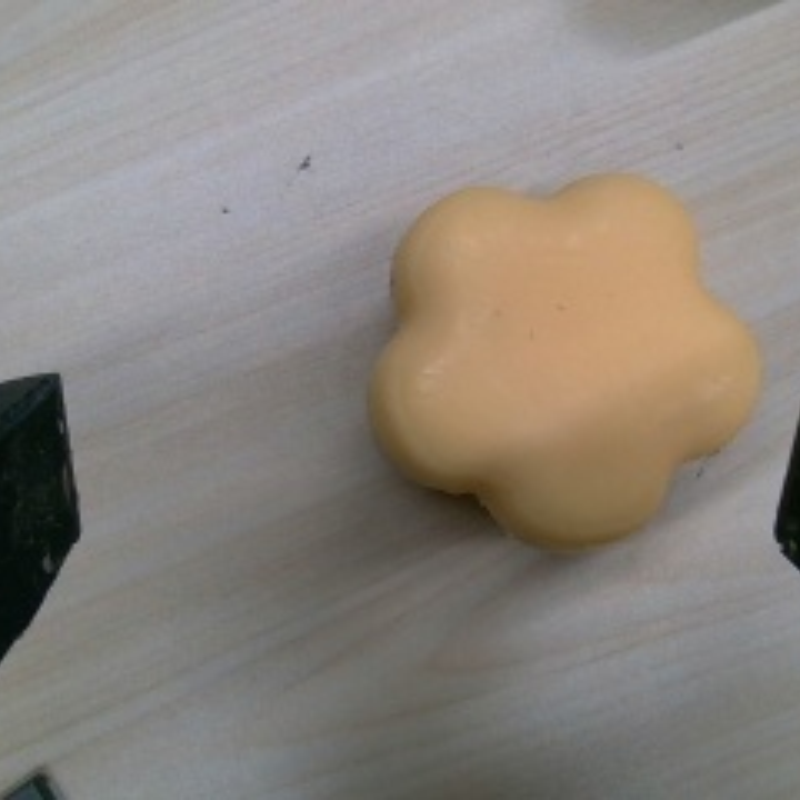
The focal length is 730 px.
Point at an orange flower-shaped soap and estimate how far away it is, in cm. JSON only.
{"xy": [565, 355], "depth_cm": 11.6}
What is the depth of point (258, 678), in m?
0.143
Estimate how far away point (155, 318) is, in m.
0.150
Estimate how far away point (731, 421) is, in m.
0.117
